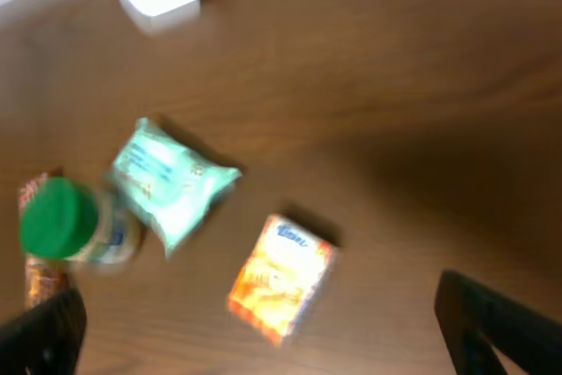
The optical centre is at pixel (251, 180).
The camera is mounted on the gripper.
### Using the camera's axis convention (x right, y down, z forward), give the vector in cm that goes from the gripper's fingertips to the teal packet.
(-7.0, -3.3, 20.9)

